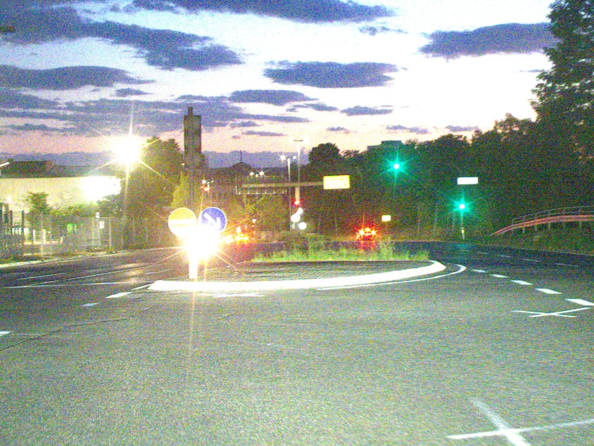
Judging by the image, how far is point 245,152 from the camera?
28330 millimetres

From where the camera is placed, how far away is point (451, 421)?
1026cm

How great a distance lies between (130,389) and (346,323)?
24.8ft

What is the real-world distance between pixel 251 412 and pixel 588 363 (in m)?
4.86

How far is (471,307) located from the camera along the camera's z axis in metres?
21.8

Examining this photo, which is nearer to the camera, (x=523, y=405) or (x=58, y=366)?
(x=523, y=405)

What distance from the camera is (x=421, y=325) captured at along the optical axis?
1887 cm

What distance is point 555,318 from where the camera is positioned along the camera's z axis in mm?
20145

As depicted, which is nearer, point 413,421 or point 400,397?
point 413,421

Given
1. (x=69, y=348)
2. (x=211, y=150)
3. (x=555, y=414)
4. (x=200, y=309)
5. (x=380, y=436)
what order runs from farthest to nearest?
(x=211, y=150) > (x=200, y=309) > (x=69, y=348) > (x=555, y=414) > (x=380, y=436)

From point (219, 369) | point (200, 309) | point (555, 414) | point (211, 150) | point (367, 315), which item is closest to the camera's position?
point (555, 414)

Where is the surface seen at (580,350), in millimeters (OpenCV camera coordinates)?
(3157, 1413, 15171)

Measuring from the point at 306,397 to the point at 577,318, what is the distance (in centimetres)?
934

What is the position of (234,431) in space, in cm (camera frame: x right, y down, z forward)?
(-44, 148, 972)

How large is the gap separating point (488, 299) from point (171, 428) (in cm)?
1445

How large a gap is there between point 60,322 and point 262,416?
975cm

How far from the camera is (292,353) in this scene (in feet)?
50.2

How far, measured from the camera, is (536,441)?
941 centimetres

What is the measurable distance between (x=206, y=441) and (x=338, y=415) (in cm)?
151

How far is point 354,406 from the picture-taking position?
435 inches

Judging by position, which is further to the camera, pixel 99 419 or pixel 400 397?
pixel 400 397

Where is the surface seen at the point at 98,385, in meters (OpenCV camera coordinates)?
(-1.81, 1.47, 12.38)

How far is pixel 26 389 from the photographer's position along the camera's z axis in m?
12.1
